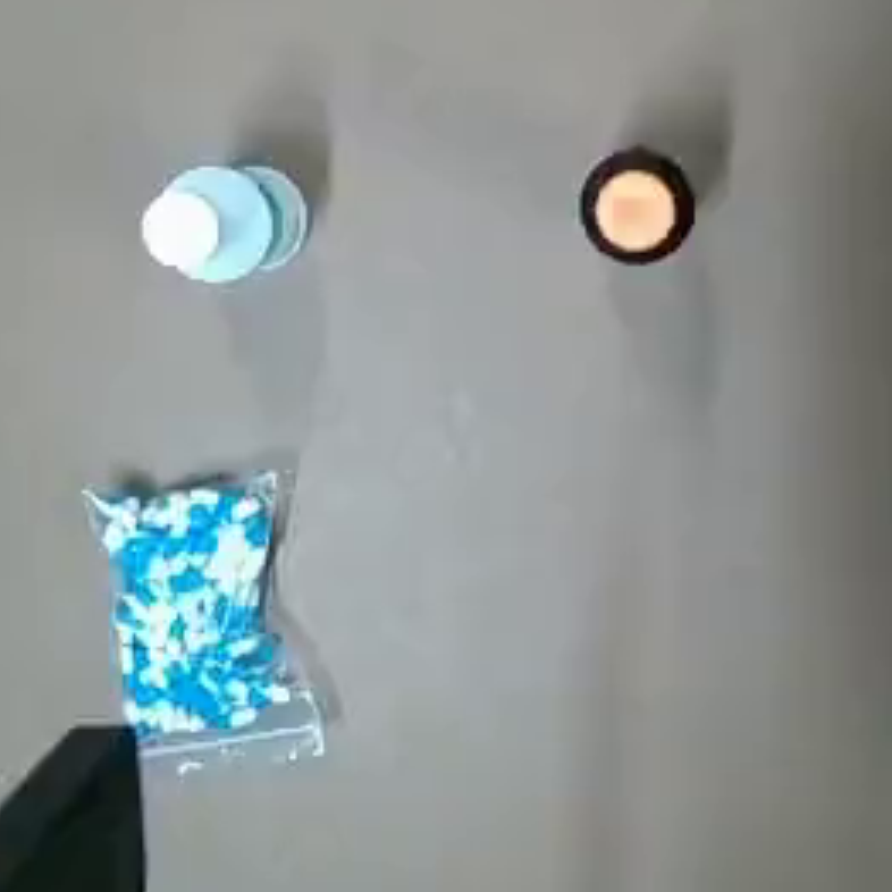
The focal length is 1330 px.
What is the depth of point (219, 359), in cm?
59.6
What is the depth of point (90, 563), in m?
0.610
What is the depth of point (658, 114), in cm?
57.4
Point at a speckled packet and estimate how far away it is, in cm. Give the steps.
Location: (216, 689)
Endpoints: (185, 489), (230, 758)
Apparent size = √((230 - 185)² + (758 - 489)²) = 273 px
Actual size ≈ 13.1 cm
Distance = focal length · actual size / apparent size = 1330 · 13.1 / 273 = 63.8 cm
